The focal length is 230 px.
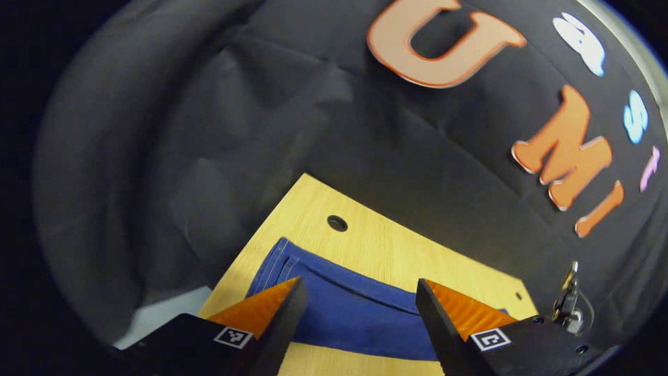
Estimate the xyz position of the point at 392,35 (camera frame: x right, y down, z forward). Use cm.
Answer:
(5.4, -18.4, 17.7)

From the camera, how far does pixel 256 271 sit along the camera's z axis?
15.4cm

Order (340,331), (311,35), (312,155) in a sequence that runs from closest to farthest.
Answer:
(340,331), (311,35), (312,155)

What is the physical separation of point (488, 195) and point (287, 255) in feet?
0.830

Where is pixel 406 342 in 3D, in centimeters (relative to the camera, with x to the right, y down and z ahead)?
(5.6, 14.9, 13.8)

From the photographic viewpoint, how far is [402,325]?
15.6 centimetres

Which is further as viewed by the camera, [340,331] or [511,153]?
[511,153]

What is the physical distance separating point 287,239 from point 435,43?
0.263 metres

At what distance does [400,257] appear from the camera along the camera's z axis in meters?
0.249

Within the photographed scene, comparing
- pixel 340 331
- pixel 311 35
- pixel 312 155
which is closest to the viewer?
pixel 340 331

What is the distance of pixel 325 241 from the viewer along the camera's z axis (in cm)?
22.2

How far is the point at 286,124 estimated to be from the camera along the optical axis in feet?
0.831

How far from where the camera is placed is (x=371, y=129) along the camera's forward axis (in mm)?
239

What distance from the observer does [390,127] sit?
23.1cm

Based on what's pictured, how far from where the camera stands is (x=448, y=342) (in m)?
0.068

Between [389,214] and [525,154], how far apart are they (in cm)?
20.4

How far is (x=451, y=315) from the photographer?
0.084 meters

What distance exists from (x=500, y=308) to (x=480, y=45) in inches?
16.06

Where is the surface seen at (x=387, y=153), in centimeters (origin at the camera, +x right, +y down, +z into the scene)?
(6.1, -4.5, 24.9)

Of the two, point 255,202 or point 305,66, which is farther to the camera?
point 255,202

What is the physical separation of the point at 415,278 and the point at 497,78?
0.269 metres

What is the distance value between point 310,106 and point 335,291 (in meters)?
0.216

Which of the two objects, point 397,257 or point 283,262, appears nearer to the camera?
point 283,262
